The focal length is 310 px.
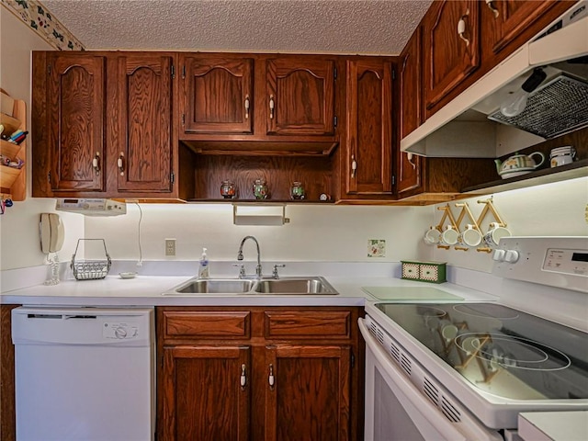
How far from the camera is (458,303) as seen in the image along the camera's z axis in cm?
138

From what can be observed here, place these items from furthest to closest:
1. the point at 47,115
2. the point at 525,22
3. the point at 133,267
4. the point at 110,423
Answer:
the point at 133,267 > the point at 47,115 > the point at 110,423 > the point at 525,22

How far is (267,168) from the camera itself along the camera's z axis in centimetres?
207

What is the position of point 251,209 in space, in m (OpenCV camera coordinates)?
(-0.27, -0.07, 1.98)

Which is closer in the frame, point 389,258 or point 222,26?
point 222,26

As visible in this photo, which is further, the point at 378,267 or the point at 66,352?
the point at 378,267

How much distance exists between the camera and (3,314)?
4.77 feet

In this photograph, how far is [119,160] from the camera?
1.72 meters

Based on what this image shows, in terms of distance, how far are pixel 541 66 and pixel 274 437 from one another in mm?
1707

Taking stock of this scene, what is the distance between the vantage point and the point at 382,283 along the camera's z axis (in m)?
1.88

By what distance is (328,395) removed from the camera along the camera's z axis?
1492 mm

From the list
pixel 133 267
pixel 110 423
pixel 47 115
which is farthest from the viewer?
pixel 133 267

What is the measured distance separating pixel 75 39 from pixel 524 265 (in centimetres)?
268

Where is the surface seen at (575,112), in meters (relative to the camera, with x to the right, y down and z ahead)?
(0.90, -0.35, 1.01)

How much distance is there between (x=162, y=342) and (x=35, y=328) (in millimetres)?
565

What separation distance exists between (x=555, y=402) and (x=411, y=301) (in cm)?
81

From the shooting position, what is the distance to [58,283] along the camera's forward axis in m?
1.75

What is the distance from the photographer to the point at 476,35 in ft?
3.52

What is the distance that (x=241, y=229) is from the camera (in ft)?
6.82

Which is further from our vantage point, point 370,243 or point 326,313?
point 370,243

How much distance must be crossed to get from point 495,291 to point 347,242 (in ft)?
2.88

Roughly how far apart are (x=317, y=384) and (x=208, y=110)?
153 centimetres

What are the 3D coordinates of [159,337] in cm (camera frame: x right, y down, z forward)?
(-63, 55, 148)
